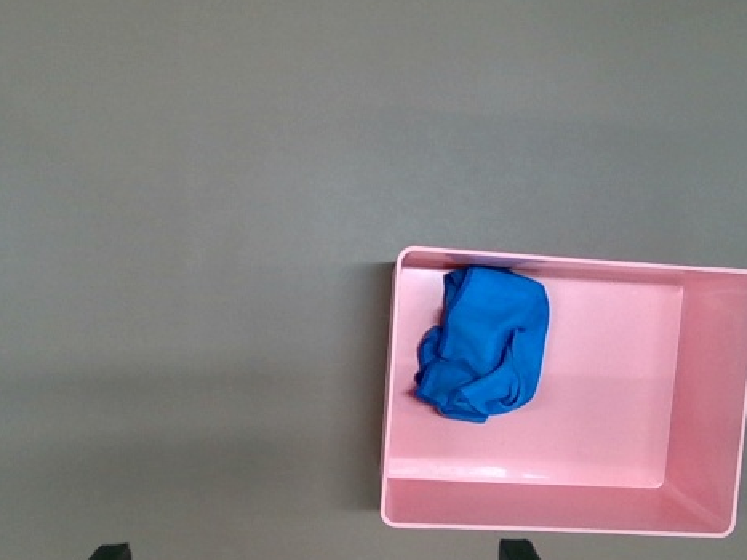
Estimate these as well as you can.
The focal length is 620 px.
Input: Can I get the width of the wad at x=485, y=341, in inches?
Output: ~4.5 in
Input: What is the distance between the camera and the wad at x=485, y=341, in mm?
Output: ~584 mm
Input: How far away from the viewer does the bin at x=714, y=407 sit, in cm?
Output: ~58.7 cm
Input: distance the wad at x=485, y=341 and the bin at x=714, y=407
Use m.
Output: ~0.229 m
